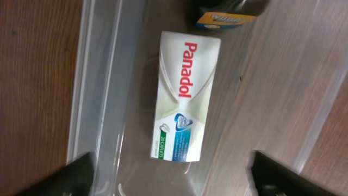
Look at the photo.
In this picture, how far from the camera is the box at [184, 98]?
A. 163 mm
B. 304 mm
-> A. 163 mm
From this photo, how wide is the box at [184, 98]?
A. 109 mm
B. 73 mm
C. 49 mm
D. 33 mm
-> C. 49 mm
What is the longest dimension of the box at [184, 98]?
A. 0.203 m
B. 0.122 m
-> B. 0.122 m
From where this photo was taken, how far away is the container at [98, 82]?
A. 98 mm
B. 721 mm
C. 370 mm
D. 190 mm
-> D. 190 mm
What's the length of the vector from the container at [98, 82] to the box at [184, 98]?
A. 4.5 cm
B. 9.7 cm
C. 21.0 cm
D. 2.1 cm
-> B. 9.7 cm
